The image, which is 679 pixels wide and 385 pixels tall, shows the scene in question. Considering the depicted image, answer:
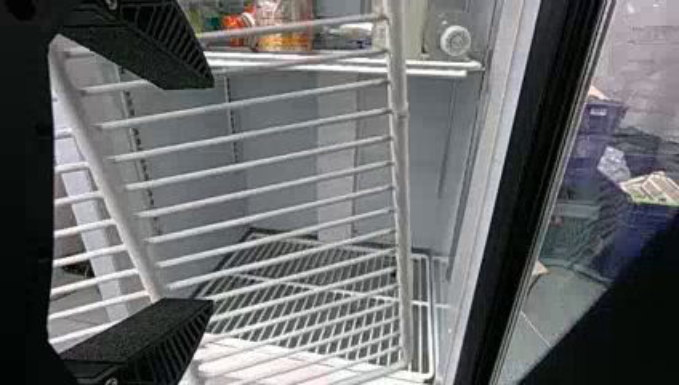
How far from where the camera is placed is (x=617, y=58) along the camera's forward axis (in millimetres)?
220

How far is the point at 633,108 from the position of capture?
8.51 inches

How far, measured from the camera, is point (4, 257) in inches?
2.68

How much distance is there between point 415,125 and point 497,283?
1.566ft

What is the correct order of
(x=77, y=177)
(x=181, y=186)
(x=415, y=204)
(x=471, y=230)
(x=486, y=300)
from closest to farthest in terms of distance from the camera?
(x=486, y=300)
(x=471, y=230)
(x=77, y=177)
(x=181, y=186)
(x=415, y=204)

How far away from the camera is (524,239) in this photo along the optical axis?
0.289 metres

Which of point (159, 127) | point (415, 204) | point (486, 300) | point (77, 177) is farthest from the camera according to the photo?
point (415, 204)

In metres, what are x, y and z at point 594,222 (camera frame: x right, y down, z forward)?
(0.181, 0.023, 0.250)

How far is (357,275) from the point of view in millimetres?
775

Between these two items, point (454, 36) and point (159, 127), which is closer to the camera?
point (454, 36)

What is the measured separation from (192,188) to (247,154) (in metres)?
0.204

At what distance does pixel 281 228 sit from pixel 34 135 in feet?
2.800

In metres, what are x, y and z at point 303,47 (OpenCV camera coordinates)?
(-0.051, -0.177, 0.429)

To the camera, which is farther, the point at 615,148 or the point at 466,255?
the point at 466,255

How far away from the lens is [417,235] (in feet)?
2.766

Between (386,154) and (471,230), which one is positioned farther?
(386,154)

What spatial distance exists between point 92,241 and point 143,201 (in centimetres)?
8.6

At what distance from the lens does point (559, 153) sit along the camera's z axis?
0.254m

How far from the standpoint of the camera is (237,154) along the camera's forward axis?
81.3cm

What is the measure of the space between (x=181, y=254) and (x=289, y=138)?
33.4 centimetres

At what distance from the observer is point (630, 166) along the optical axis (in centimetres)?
22.4

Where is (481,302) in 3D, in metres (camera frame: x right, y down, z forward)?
(0.128, 0.104, 0.325)

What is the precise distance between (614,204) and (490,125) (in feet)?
0.410
